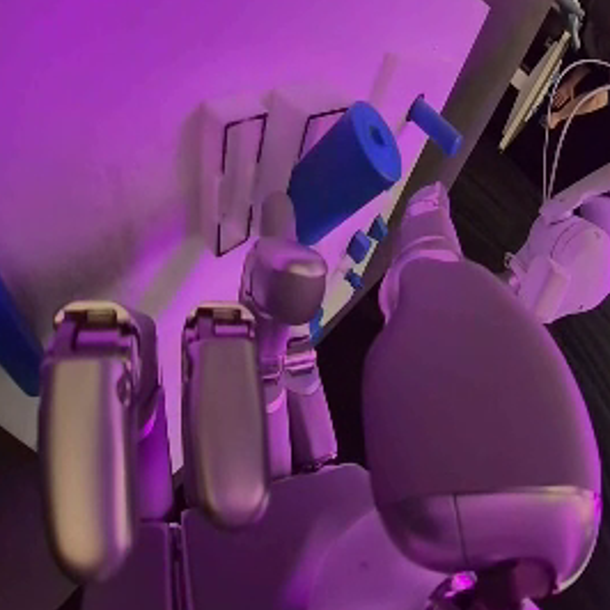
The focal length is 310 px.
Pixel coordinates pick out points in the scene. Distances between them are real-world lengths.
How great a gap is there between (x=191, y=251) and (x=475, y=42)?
309mm

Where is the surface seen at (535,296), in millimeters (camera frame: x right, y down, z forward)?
(231, -5, 255)

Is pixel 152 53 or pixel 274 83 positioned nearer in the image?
pixel 152 53

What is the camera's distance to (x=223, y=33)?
8.1 cm

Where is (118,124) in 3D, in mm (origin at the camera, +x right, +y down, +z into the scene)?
(-55, -41, 76)

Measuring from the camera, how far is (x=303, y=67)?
115mm

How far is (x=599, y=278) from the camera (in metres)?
0.227

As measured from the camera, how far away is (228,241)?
0.435 ft

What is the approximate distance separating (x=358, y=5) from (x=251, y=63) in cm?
5.8

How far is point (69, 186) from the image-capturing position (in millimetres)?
74

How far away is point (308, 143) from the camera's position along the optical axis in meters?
0.116

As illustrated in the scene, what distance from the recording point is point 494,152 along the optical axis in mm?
1964

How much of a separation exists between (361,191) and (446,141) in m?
0.123

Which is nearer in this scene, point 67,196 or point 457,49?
point 67,196

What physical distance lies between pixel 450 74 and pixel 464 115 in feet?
0.571

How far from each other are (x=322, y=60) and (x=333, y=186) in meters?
0.051

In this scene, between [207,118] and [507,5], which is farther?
[507,5]

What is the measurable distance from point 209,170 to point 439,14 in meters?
0.173

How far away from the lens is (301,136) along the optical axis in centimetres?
11.2

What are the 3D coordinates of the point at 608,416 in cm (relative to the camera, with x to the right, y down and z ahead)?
(177.0, 56.0, 121.3)

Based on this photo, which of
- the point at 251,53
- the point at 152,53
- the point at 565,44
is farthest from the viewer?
the point at 565,44

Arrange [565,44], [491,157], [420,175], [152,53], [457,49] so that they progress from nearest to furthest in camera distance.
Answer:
[152,53], [457,49], [420,175], [565,44], [491,157]

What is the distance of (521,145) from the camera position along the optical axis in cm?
179.9
